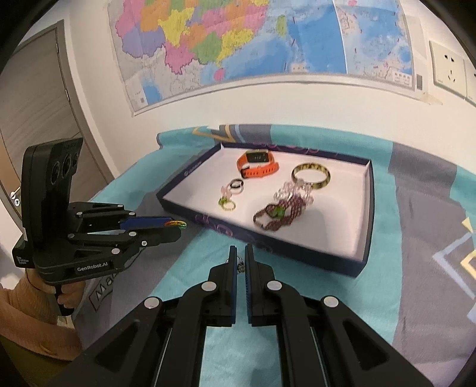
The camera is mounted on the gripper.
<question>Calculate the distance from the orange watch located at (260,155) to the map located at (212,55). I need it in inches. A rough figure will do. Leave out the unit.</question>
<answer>11</answer>
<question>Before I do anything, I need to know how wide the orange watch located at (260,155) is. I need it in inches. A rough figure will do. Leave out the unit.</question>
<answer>3</answer>
